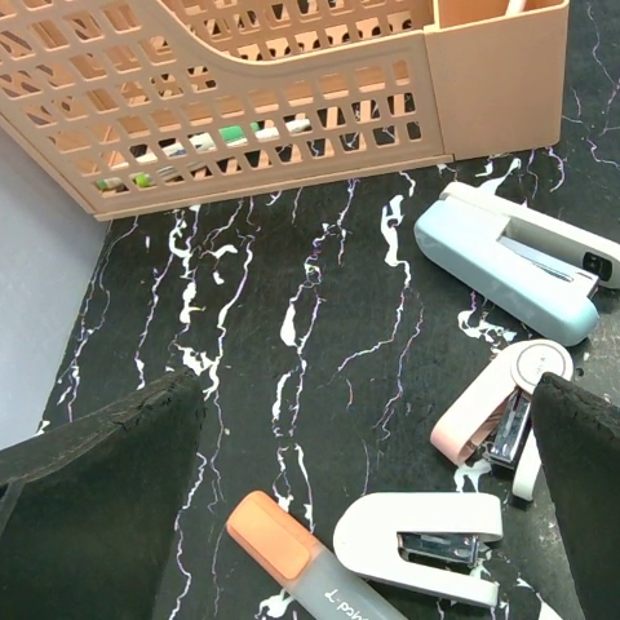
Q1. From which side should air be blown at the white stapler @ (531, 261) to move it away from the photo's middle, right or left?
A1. left

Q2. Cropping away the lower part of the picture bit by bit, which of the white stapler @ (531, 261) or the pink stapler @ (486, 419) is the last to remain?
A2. the white stapler

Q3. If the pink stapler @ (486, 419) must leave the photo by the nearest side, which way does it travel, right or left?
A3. right

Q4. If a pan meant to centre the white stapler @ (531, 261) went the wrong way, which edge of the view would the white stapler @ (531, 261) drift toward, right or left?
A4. right

